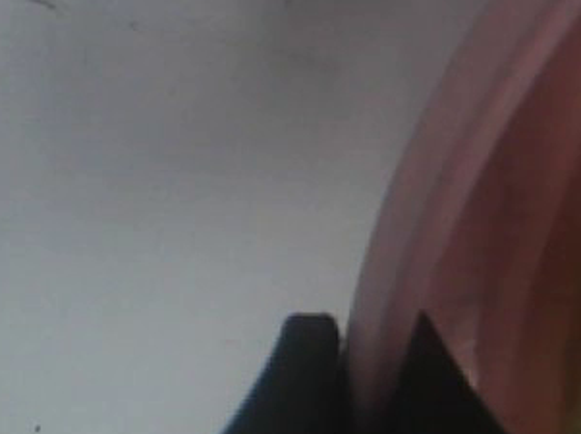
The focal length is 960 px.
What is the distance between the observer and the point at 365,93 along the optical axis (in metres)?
0.217

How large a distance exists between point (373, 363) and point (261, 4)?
0.387ft

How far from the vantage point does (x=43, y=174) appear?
0.672 feet

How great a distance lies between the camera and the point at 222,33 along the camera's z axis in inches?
7.98

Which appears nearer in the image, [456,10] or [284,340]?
[284,340]

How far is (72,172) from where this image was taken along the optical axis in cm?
20.6

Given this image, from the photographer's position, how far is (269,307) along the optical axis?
23.2 cm

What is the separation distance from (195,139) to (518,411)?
11.0 centimetres

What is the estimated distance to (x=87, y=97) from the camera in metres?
0.201

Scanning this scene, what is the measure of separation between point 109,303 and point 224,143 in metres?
0.044

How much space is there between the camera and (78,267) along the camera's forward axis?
215 millimetres

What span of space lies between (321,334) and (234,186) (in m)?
0.111

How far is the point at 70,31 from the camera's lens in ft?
0.639

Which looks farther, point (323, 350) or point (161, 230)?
point (161, 230)

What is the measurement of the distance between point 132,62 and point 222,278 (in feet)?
0.181

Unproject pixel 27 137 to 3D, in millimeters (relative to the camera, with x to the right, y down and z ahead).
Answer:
(-54, -16, 201)

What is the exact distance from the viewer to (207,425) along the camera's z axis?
0.785ft

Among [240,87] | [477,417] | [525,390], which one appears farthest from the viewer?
[240,87]

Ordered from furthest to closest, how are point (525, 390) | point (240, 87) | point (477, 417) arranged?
point (240, 87), point (525, 390), point (477, 417)

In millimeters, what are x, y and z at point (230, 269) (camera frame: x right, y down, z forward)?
(-14, 12, 225)

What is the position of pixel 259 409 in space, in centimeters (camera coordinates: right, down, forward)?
(-0.3, 1.8, 9.3)

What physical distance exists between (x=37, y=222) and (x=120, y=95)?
0.106 ft

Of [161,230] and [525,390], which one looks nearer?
[525,390]
